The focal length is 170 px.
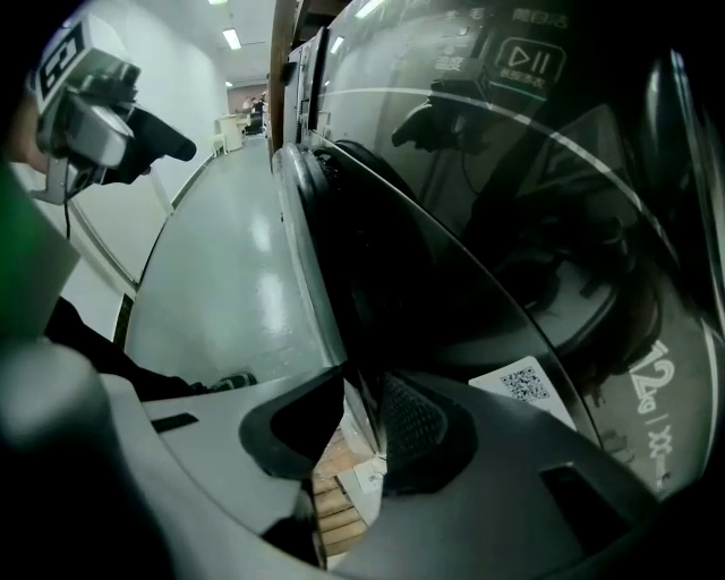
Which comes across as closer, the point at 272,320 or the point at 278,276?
the point at 272,320

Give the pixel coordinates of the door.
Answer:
[453,306]

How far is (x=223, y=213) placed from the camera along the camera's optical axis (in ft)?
3.71

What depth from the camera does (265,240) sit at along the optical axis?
1003 millimetres

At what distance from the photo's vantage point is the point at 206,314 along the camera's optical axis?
683 mm

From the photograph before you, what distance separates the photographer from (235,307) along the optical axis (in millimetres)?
730

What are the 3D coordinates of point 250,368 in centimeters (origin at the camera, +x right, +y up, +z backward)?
(-45.7, -33.9, -58.6)

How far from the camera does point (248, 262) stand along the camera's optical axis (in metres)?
0.89

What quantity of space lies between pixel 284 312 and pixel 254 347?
20.8 centimetres

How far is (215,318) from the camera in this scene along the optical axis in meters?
0.68

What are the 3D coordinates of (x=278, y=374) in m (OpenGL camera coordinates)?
(-0.335, -0.351, -0.593)

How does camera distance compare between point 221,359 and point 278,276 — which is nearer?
point 221,359

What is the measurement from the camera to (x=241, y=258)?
0.90 m

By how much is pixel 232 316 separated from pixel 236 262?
1.190ft

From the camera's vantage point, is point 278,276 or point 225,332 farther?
point 278,276

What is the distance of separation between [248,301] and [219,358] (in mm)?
300

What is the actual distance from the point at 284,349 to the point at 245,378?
200 mm

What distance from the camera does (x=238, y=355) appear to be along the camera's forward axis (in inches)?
23.96
